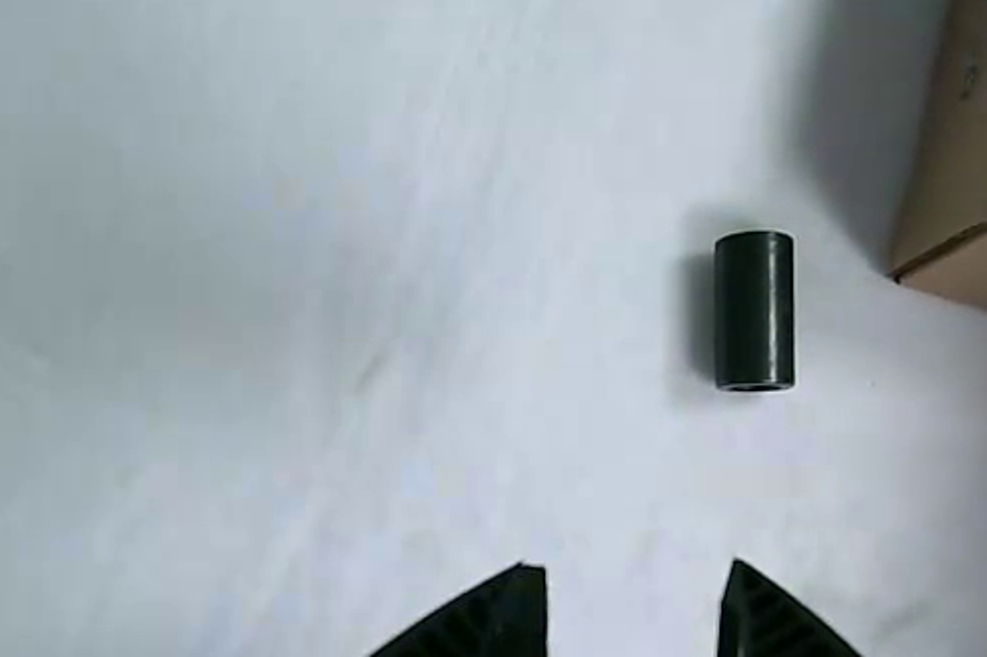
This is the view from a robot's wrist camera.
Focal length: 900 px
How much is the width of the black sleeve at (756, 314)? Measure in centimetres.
Looks like 1.9 cm.
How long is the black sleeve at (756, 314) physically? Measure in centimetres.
Somewhere around 3.7 cm.
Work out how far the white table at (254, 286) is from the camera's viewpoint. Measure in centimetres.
Maybe 21.7 cm.
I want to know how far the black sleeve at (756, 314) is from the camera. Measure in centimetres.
I'd estimate 21.1 cm.
